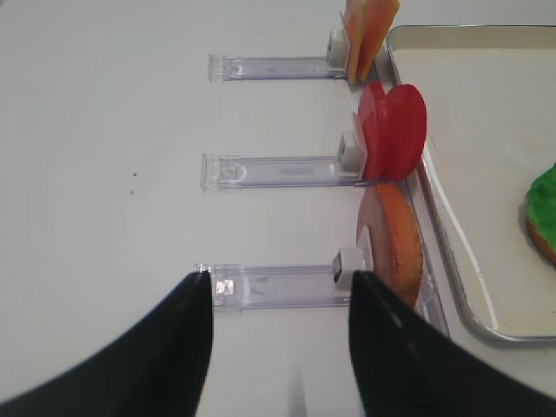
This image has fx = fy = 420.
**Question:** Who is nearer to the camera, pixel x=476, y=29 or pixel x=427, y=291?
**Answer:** Pixel x=427, y=291

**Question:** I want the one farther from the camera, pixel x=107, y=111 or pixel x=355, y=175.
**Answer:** Pixel x=107, y=111

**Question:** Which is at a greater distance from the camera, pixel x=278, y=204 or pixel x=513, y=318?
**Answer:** Pixel x=278, y=204

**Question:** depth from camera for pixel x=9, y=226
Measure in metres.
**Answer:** 0.358 m

